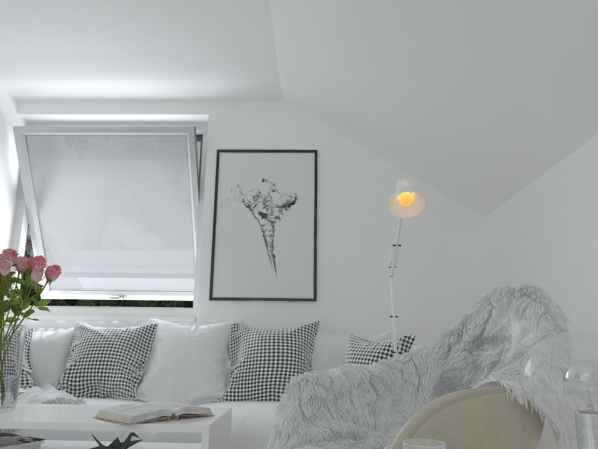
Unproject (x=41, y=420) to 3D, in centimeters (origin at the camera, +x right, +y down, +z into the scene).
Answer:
(-84, 63, 168)

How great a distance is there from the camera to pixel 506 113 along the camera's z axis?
2.36 meters

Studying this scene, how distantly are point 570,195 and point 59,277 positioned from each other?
3.57 metres

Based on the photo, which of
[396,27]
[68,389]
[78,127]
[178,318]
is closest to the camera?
[396,27]

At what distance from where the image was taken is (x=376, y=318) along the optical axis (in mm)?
3433

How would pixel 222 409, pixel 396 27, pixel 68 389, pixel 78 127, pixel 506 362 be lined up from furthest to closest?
1. pixel 78 127
2. pixel 68 389
3. pixel 396 27
4. pixel 222 409
5. pixel 506 362

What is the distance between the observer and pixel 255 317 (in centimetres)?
346

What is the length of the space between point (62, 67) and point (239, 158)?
1285 millimetres

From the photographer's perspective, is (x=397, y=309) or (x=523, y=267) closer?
(x=523, y=267)

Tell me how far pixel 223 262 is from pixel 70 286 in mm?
1392

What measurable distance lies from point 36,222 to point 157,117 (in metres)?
1.21

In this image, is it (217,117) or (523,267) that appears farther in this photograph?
(217,117)

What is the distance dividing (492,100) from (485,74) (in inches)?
6.8

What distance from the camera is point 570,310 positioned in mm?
2349

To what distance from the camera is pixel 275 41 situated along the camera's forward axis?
3.04m

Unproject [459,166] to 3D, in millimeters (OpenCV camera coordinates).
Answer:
(960, -345, 3103)

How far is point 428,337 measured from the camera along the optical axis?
11.1 feet

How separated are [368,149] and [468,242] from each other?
944mm

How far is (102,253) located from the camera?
3964 millimetres

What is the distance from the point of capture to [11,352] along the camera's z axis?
6.27ft

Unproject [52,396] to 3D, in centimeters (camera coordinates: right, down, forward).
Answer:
(-120, 84, 253)

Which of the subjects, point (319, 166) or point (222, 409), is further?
point (319, 166)

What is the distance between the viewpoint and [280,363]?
9.21 feet
